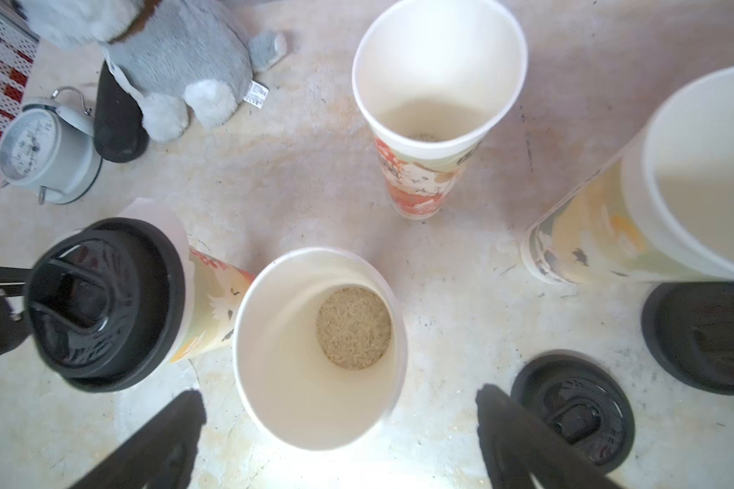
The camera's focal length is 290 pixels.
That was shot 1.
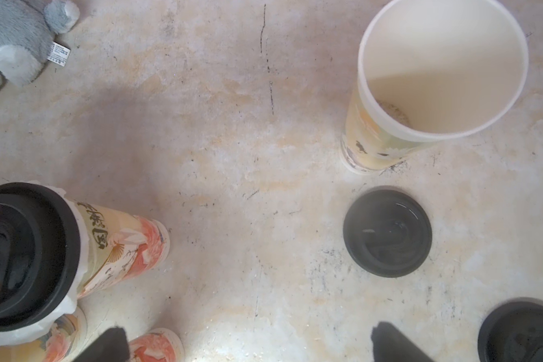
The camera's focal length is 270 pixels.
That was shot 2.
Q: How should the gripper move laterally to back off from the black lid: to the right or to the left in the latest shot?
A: right
